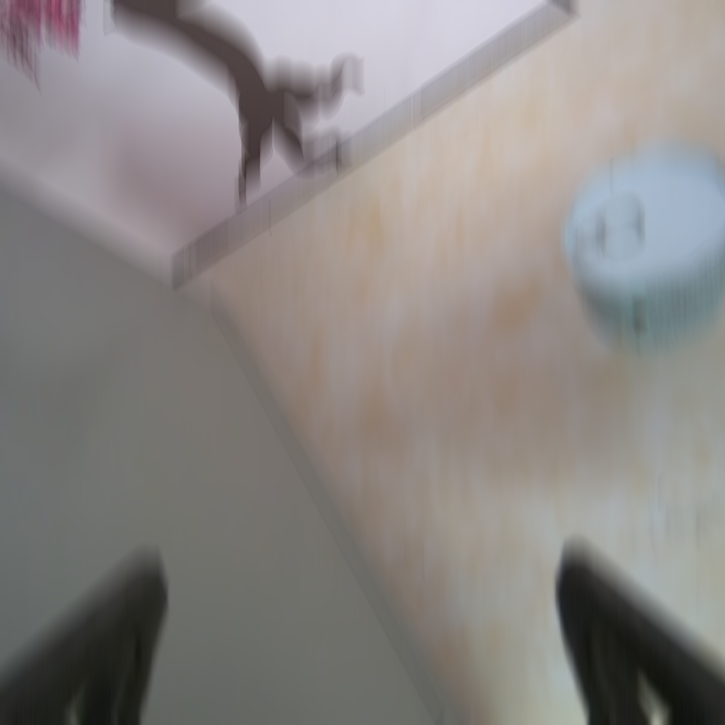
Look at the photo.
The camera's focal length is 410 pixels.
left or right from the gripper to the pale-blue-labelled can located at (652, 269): right
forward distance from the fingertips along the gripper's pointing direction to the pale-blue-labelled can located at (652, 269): 12.3 cm
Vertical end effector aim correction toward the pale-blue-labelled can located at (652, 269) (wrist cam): up
